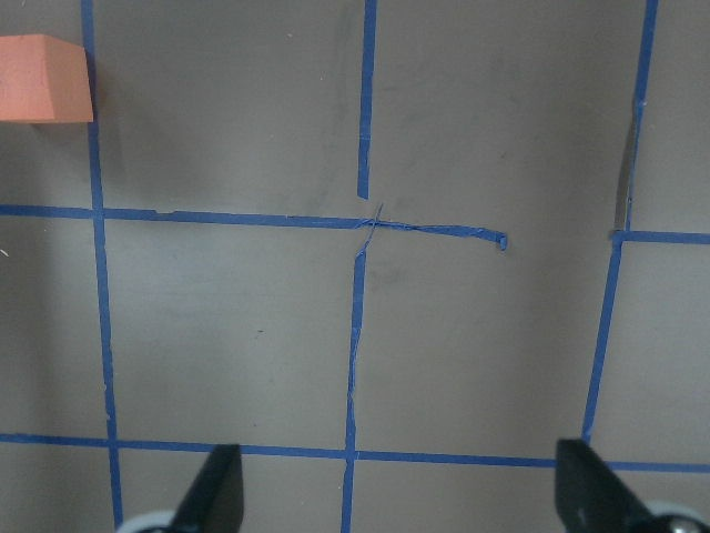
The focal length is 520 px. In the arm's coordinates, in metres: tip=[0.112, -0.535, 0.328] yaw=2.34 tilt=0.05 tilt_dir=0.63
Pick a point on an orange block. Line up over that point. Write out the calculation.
Orange block: pixel (42, 67)
Spot straight below the gripper: (375, 274)
Gap right in the picture: about -0.254 m
Gap up in the picture: about 0.179 m
Picture right, in the arm's axes = (cos(yaw), sin(yaw)) = (cos(2.34), sin(2.34)) = (-0.696, 0.718)
Picture up, in the arm's axes = (-sin(yaw), cos(yaw)) = (-0.718, -0.696)
Move = gap right * picture right + gap up * picture up = -0.254 * (-0.696, 0.718) + 0.179 * (-0.718, -0.696) = (0.048, -0.307) m
Target = tip + move = (0.112, -0.535) + (0.048, -0.307) = (0.160, -0.842) m
Distance to move = sqrt(0.048^2 + (-0.307)^2) = 0.311 m
Lined up to begin with (within 0.02 m)? 0.311 >= 0.02, so no
